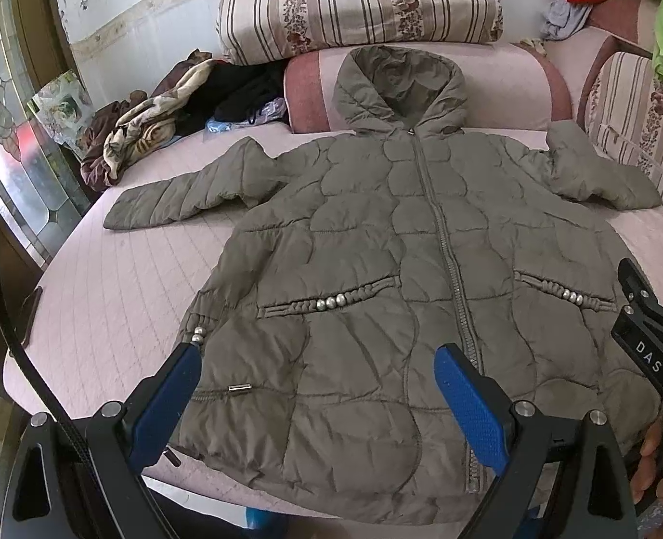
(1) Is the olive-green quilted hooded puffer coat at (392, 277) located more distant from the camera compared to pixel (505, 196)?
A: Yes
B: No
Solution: B
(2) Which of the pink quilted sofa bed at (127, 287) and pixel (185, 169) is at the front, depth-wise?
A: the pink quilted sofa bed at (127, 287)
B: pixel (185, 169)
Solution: A
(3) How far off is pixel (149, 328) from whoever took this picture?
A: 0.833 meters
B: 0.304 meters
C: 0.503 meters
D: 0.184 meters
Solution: B
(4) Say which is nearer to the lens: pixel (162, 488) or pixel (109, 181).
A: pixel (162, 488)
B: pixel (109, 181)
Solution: A
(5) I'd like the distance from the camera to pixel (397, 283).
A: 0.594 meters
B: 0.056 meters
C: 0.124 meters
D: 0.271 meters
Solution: D
